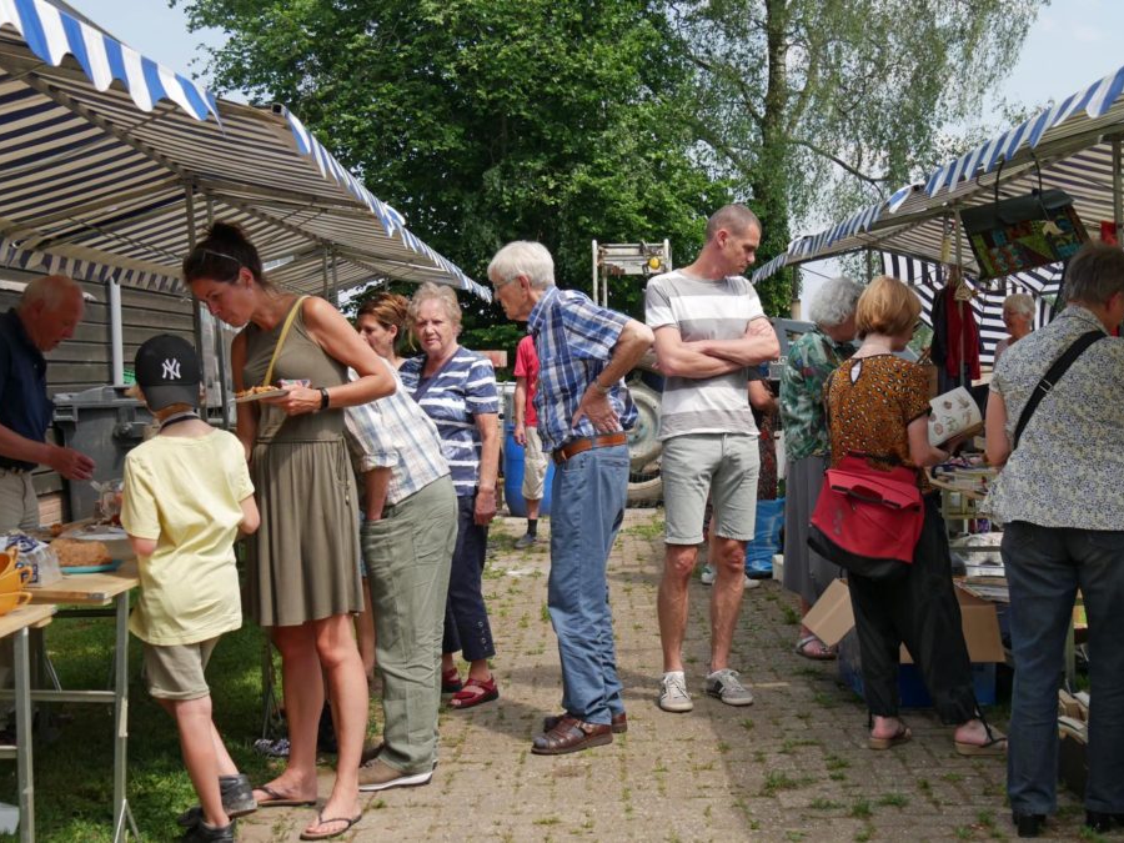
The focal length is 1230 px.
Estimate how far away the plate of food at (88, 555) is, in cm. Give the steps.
Edge pixels: (57, 561), (117, 561)
Real size ≈ 18.7 cm
Size in pixels = 117 - 57 = 60 px
Distance = focal length * real size / size in pixels = 1230 * 18.7 / 60 = 383.4 cm
